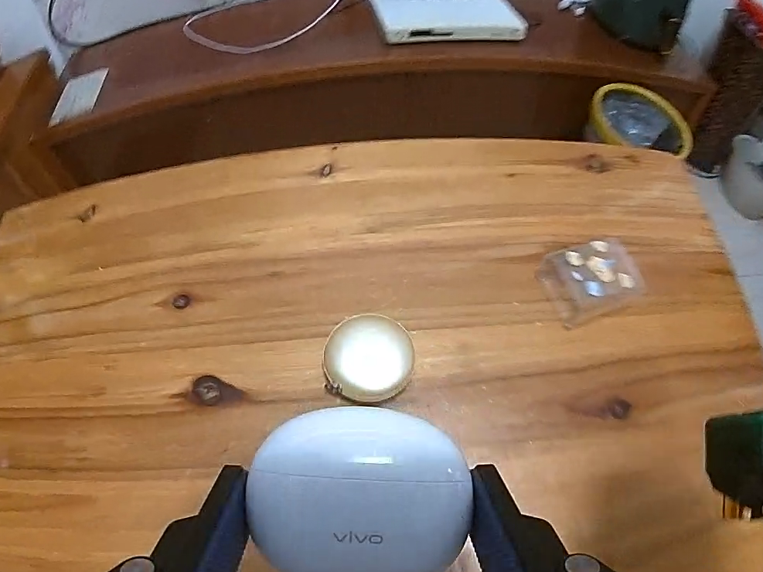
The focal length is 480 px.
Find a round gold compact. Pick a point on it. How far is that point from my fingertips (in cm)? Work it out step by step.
Where the fingertips would meet: pixel (355, 478), depth ≈ 13.1 cm
Round gold compact: pixel (370, 358), depth ≈ 26.4 cm
Forward = object depth − fingertip depth = 26.4 − 13.1 = 13.3 cm
Right of the fingertips ≈ 0.8 cm
Down from the fingertips ≈ -3.3 cm
Straight-line distance = √(forward² + right² + down²) = √(13.3² + 0.8² + (-3.3)²) = 13.7 cm
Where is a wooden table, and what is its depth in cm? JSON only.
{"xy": [123, 271], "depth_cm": 31.2}
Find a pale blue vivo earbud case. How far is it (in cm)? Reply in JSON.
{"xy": [359, 503], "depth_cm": 9.5}
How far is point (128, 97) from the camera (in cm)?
82.7
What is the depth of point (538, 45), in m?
0.84
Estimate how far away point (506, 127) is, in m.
1.03
